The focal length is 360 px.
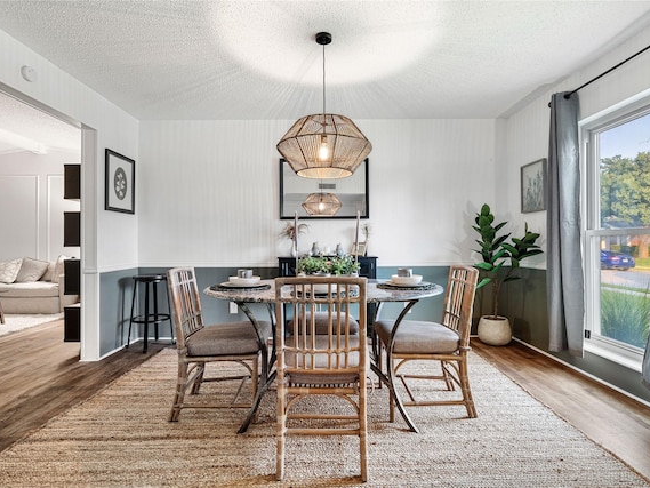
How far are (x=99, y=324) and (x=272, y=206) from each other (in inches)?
78.9

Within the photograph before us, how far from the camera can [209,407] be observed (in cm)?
212

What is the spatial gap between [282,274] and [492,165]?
264 centimetres

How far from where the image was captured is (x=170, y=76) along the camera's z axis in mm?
2959

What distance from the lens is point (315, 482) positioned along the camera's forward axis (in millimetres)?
1572

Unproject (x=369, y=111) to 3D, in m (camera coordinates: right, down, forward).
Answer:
(0.47, -1.39, 3.80)

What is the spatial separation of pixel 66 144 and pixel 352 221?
506 centimetres

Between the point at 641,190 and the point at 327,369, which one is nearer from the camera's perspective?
the point at 327,369

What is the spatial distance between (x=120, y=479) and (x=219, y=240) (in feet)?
8.79

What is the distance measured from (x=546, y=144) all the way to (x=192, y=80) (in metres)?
3.20

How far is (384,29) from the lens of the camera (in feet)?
7.51

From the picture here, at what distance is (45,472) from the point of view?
1640mm

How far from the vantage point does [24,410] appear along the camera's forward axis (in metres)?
2.26

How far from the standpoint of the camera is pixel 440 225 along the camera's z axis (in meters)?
4.07

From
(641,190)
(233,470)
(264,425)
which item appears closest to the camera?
(233,470)

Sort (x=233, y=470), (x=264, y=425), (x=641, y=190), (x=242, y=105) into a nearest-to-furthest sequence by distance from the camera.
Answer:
(x=233, y=470) → (x=264, y=425) → (x=641, y=190) → (x=242, y=105)

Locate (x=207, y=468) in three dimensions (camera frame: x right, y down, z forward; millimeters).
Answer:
(-541, 1030, 1664)

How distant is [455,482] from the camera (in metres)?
1.56

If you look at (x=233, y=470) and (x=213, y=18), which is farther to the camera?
(x=213, y=18)

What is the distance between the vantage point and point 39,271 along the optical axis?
5.68 meters

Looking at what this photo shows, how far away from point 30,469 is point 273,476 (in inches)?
44.4

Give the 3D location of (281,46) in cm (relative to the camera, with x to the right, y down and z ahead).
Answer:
(-30, -136, 248)

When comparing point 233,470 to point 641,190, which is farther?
point 641,190
